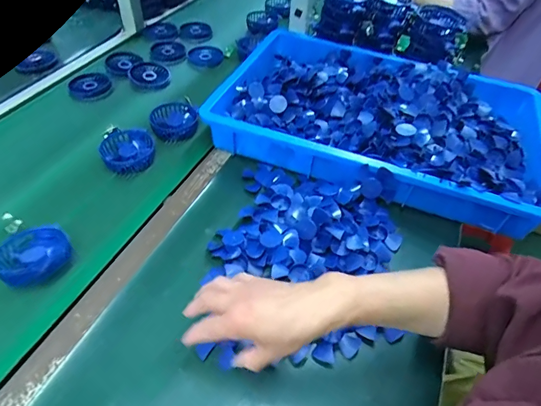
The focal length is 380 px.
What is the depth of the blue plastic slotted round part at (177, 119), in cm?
74.7
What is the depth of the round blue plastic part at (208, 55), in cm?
95.6
